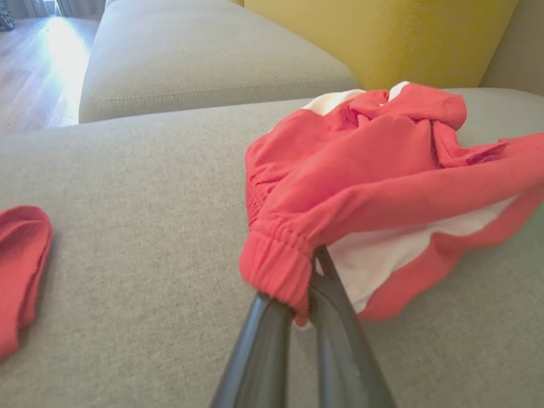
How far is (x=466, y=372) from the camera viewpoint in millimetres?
123

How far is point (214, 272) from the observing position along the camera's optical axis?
0.161 m

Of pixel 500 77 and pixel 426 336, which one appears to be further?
pixel 500 77

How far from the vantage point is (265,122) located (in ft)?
1.014

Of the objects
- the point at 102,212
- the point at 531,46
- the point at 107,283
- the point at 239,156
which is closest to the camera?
the point at 107,283

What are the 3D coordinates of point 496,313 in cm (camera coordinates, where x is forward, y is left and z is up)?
(14.3, -13.0, -6.3)

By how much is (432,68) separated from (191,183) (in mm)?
616

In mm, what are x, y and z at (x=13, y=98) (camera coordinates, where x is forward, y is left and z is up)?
(1311, 1154, 473)

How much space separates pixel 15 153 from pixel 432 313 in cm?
36.4

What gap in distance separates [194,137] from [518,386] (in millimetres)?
300

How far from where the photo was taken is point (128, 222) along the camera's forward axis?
0.190 meters

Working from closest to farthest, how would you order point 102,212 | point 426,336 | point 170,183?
point 426,336 < point 102,212 < point 170,183

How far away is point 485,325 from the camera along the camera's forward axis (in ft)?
0.454

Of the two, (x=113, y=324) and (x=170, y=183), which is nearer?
(x=113, y=324)

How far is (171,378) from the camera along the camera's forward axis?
0.405ft

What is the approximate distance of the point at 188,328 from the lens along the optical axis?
0.456ft

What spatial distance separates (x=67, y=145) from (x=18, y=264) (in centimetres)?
15.7

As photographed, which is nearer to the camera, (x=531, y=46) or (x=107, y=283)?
(x=107, y=283)

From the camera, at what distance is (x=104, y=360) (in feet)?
0.422

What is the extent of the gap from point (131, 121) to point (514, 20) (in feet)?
2.713

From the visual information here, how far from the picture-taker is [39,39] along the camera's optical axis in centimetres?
207.9

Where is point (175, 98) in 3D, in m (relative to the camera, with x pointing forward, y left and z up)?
(0.493, 0.161, 0.179)

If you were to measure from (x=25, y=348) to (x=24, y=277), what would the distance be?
0.036 meters
